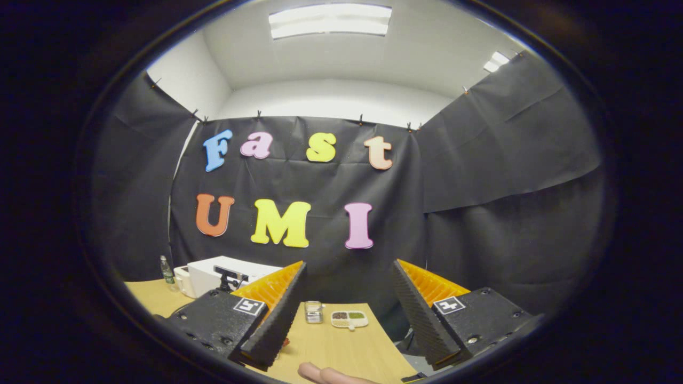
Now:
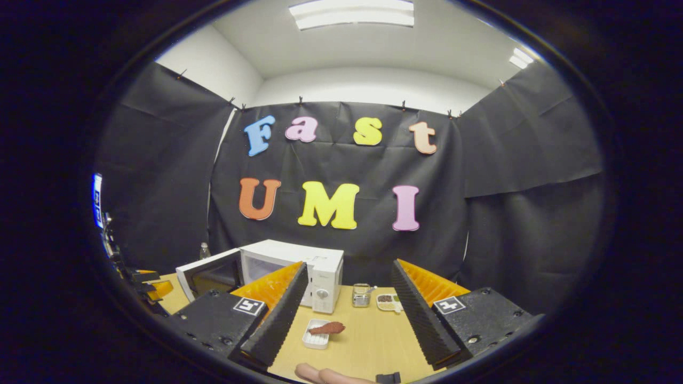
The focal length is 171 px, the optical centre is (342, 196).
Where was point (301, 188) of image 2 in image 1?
[254, 205]
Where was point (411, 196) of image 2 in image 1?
[363, 213]
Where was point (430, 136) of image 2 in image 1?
[386, 151]
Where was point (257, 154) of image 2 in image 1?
[213, 170]
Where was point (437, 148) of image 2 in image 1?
[393, 163]
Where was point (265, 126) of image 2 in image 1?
[223, 140]
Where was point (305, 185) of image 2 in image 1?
[257, 203]
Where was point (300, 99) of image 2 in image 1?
[258, 113]
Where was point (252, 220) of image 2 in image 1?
[208, 236]
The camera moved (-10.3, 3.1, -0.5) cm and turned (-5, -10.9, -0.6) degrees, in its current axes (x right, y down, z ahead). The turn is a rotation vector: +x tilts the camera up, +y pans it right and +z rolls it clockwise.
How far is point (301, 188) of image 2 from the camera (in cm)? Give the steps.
Same point in image 1: (254, 205)
Lens distortion: too large to triangulate
Estimated depth ≈ 105.1 cm
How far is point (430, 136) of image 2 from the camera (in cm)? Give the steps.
Same point in image 1: (386, 151)
Lens distortion: too large to triangulate
Estimated depth ≈ 106.6 cm
